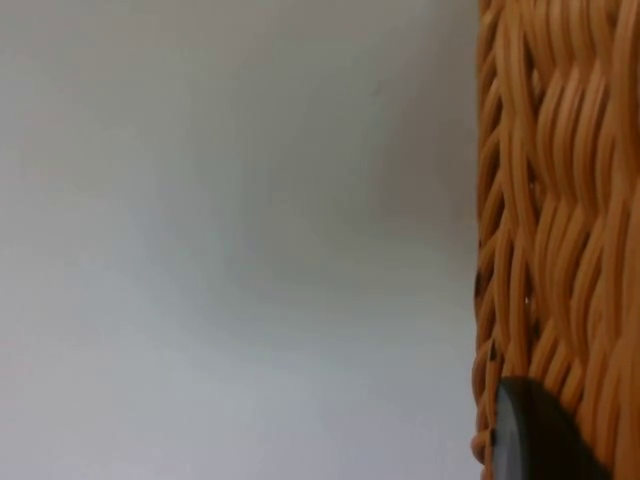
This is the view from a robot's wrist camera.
Is distance camera to pixel (x=327, y=259) smaller than 17 inches? Return a boolean.
true
Is distance camera to pixel (x=355, y=116) smaller than 20 inches? Return a boolean.
true
Is distance camera to pixel (x=227, y=118) smaller than 10 inches? Return a boolean.
true
Is distance camera to pixel (x=268, y=91) smaller than 6 inches? Return a boolean.
false
Is distance camera to pixel (x=274, y=416) smaller than 19 inches? Return a boolean.
true
